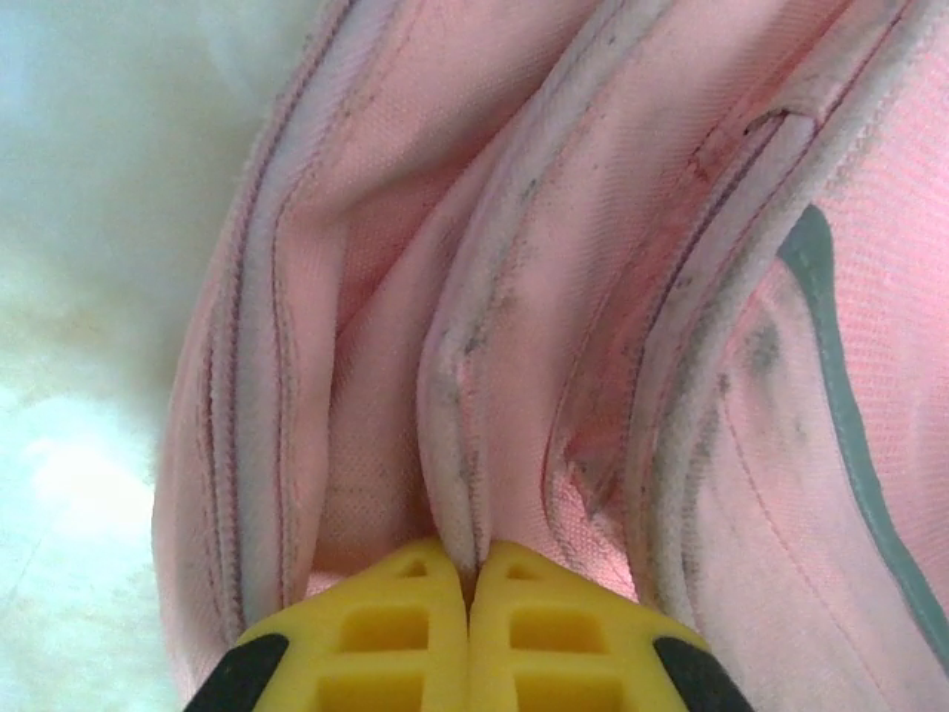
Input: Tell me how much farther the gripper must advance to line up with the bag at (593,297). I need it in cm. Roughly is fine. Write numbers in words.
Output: five centimetres
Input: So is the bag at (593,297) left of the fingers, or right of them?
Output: right
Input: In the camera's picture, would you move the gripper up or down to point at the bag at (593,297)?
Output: up
